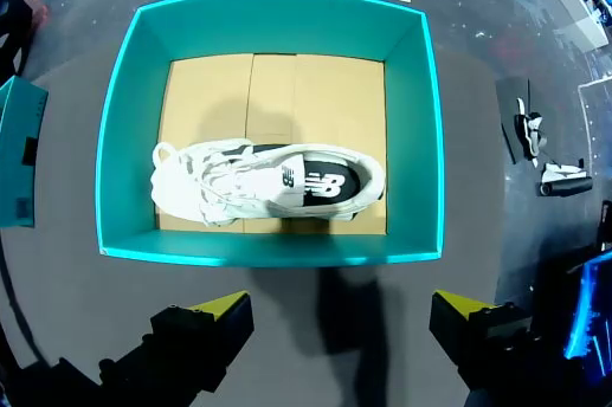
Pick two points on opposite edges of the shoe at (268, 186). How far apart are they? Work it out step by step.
Real size: about 7.3 cm
Edge pixels: (268, 146), (268, 217)
Size in the image = 217 - 146 = 71 px
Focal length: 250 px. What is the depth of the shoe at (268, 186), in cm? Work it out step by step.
Distance from the camera = focal length * real size / size in the image = 250 * 7.3 / 71 = 25.7 cm
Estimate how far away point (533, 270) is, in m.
1.487
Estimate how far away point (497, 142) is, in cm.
43.3
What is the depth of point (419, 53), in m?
0.255
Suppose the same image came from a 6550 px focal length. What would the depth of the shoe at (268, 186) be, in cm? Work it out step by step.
Distance from the camera = focal length * real size / size in the image = 6550 * 7.3 / 71 = 673.5 cm
